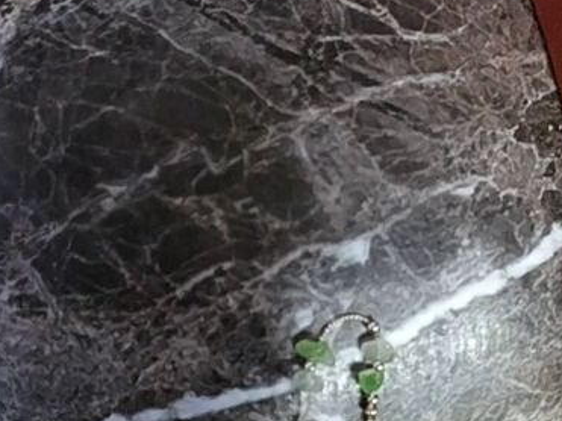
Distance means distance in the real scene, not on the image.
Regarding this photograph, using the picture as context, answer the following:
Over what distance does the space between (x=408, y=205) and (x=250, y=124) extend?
42 mm

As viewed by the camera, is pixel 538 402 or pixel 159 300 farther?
pixel 538 402

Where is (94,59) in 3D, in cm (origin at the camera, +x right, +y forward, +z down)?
(-4.0, 10.4, -3.2)

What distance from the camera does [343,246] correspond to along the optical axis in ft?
0.390

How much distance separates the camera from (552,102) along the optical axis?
12.7cm

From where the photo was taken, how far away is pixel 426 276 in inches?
4.88

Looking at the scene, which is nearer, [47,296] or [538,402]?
[47,296]

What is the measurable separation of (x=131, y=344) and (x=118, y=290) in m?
0.013

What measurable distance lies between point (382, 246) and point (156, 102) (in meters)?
0.061

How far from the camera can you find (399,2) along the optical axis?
0.116 meters

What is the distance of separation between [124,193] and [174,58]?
0.031m

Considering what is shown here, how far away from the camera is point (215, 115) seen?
0.363 ft

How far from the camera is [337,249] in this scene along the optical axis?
0.390 feet

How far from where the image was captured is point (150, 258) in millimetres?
111

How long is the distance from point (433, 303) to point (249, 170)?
0.186 feet

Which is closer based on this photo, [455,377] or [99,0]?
[99,0]

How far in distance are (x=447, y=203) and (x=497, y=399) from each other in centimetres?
6.0

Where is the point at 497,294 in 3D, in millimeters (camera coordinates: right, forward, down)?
(57, 129, 23)

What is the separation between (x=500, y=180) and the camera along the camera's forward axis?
126mm

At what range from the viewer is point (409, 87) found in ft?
0.389

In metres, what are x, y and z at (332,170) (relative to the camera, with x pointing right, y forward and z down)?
(0.012, 0.117, -0.009)
